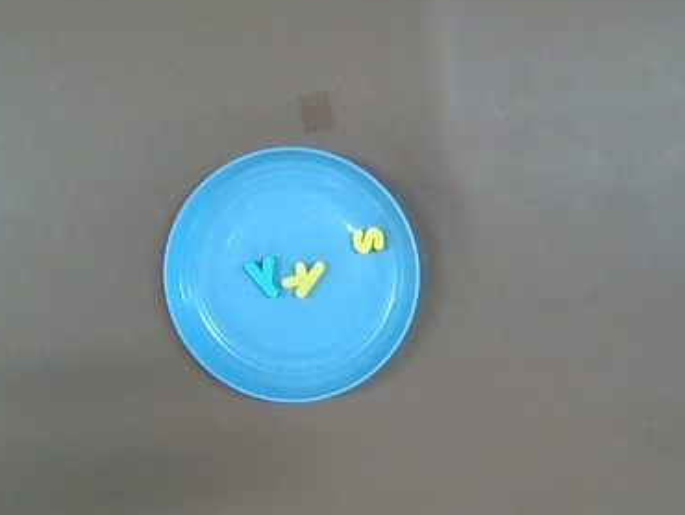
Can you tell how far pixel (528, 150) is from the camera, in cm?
I'd estimate 57.1 centimetres.
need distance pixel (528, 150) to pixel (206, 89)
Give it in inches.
Around 10.1 inches, point to point.
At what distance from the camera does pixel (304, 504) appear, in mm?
588 millimetres from the camera.
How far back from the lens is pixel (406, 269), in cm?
Approximately 56.0 centimetres.
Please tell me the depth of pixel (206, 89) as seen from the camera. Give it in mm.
574 millimetres from the camera.
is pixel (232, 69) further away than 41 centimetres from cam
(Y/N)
Y.
